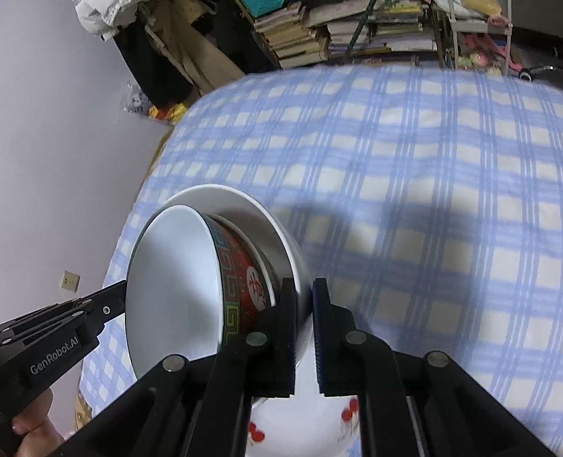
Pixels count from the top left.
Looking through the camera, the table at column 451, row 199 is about 22.2 cm away.
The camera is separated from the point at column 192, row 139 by 47.4 cm.
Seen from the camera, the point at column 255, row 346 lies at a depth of 7.4 cm.
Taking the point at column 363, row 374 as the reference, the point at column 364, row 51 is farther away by 76.0 cm.
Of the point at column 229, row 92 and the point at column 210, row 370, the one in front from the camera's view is the point at column 210, row 370.
